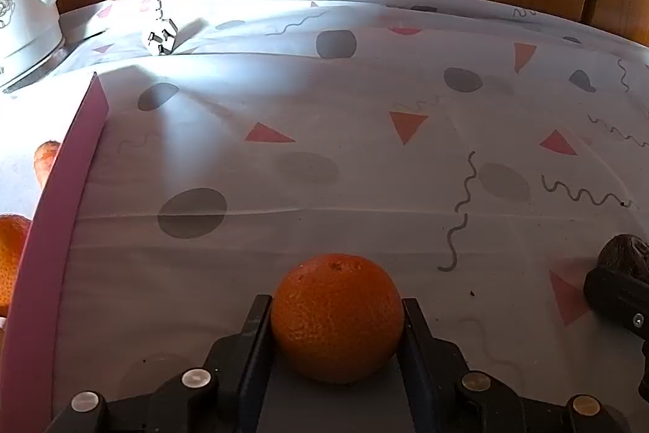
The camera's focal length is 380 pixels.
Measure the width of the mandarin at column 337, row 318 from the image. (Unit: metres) 0.037 metres.
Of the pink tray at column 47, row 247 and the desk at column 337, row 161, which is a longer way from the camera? The desk.
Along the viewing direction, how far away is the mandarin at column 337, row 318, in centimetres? 9.5 centimetres.
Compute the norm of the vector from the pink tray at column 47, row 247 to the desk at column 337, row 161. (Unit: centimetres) 13.7 centimetres.
